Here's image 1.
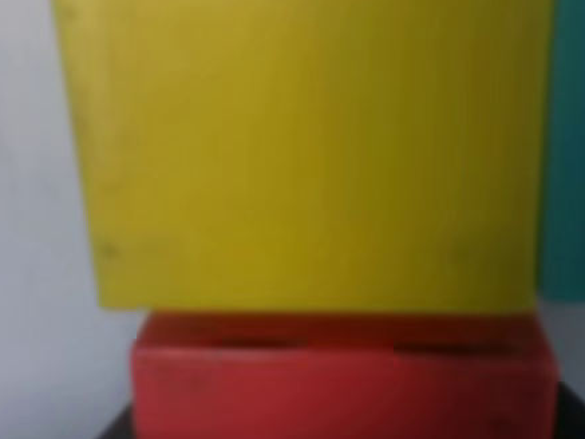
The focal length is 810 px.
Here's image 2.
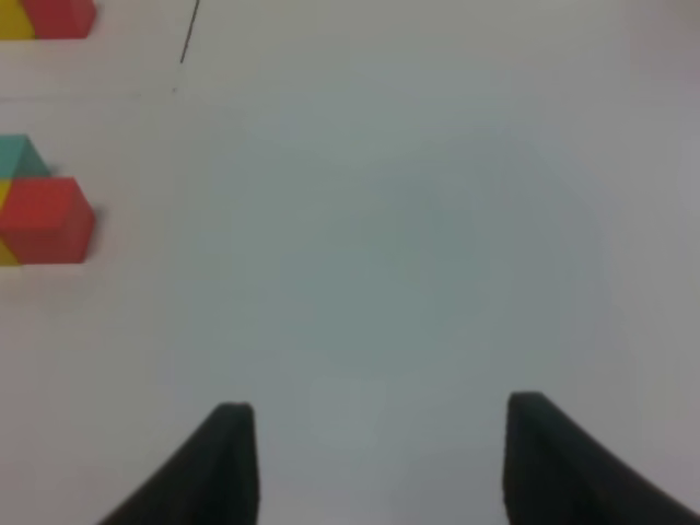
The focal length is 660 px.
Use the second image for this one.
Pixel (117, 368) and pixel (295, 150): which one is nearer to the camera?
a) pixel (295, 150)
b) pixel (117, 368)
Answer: b
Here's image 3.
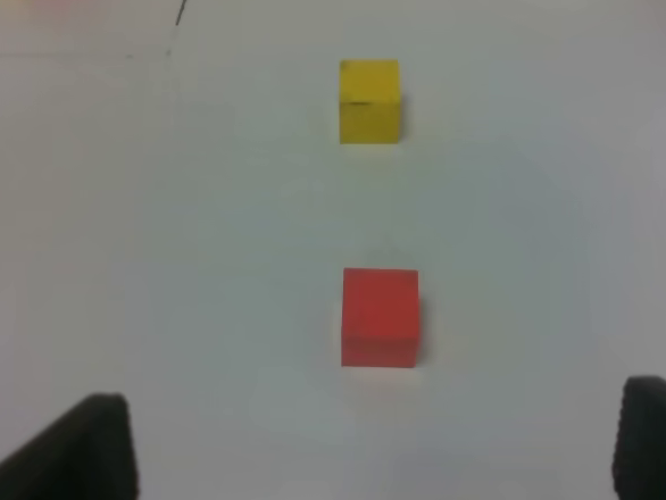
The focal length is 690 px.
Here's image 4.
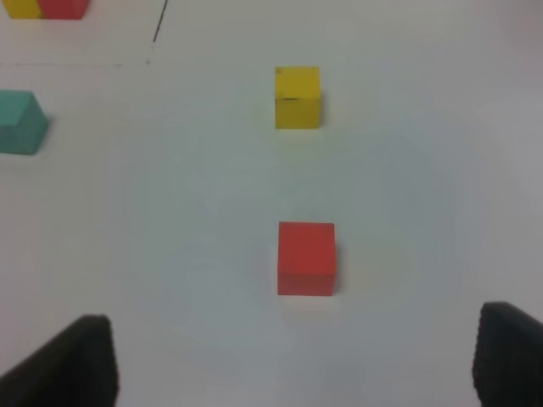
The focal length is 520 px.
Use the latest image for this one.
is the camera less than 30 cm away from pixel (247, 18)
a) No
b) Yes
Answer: a
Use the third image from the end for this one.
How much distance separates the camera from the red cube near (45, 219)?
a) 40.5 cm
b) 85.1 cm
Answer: a
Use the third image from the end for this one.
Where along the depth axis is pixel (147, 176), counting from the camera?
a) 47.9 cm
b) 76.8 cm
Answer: a
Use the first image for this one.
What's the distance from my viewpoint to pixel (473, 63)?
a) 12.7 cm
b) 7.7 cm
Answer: b
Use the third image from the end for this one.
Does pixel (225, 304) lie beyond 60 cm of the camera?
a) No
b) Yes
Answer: a
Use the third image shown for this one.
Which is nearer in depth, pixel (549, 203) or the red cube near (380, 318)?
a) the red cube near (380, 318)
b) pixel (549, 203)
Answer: a
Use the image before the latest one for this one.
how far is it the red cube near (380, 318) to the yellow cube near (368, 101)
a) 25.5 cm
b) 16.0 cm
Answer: b
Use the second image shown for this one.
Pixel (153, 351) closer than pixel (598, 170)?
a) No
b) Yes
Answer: b
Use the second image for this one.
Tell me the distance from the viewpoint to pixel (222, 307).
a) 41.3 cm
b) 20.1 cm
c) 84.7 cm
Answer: a
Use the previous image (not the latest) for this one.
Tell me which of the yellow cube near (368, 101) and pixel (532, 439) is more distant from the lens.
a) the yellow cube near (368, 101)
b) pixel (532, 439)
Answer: a
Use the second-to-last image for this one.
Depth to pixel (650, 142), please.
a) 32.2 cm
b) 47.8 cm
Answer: b
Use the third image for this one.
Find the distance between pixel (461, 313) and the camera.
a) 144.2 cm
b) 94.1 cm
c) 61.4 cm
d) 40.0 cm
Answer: d
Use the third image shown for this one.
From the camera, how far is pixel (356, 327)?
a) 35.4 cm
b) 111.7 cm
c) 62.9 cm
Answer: a
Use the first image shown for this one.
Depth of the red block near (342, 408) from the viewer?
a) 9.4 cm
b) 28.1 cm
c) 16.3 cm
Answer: a
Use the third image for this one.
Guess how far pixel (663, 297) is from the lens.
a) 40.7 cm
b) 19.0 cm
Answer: a
